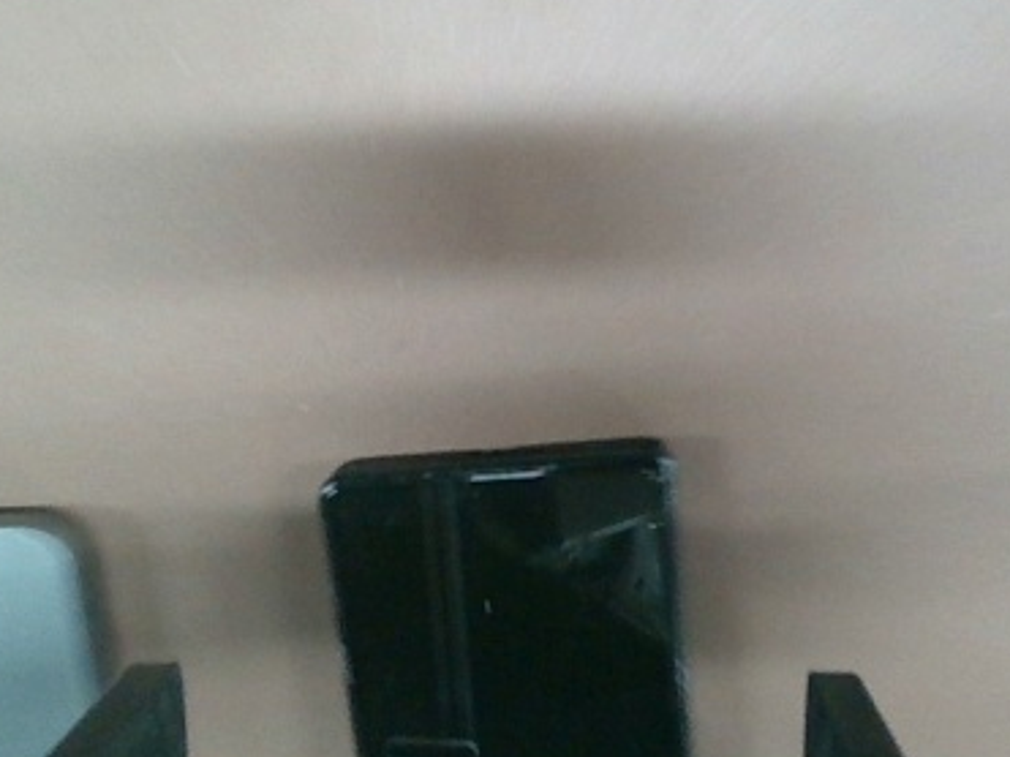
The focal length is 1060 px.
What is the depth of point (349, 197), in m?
0.211
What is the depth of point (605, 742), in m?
0.222
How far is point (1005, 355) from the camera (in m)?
0.214
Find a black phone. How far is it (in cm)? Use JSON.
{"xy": [505, 581], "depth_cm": 21.6}
